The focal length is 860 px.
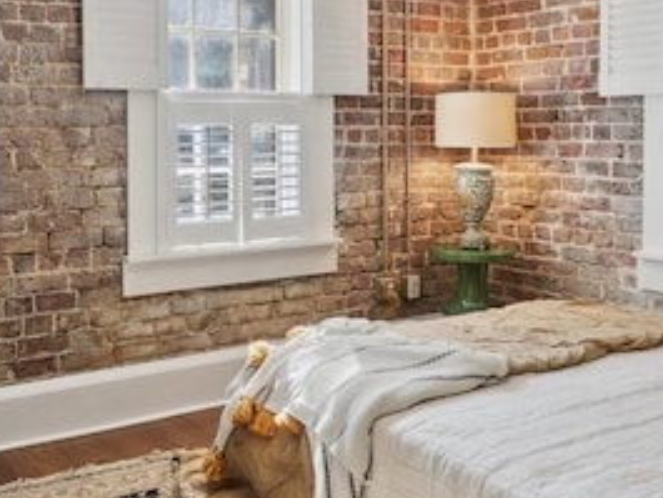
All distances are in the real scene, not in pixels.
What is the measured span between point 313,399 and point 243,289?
1773 mm

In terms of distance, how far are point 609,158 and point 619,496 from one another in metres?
2.83

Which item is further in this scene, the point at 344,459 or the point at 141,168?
the point at 141,168

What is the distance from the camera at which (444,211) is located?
16.7 ft

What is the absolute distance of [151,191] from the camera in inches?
156

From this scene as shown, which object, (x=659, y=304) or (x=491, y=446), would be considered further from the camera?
(x=659, y=304)

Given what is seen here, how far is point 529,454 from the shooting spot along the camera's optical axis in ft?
7.22

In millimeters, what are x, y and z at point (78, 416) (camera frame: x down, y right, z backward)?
(737, -1130, -3836)

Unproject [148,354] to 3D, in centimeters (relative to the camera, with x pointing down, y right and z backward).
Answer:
(49, -87, -409)

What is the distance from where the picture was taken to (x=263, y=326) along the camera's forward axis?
4475mm

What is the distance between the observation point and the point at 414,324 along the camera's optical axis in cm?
344

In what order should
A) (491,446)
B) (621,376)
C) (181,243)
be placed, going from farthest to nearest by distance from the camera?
(181,243)
(621,376)
(491,446)

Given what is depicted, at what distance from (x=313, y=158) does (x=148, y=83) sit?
1.03 meters

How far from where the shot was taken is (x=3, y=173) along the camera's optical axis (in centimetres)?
354

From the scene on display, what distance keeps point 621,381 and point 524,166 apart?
2.35m

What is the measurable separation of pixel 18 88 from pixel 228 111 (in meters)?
1.06

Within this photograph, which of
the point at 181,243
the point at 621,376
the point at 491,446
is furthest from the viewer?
the point at 181,243

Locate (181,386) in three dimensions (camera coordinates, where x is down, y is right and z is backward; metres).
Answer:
(0.65, -0.73, -4.16)

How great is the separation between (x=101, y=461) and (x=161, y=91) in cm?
164

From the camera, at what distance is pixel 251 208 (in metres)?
4.31

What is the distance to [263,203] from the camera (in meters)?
4.36

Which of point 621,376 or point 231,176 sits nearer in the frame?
point 621,376

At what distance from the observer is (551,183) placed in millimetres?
4815
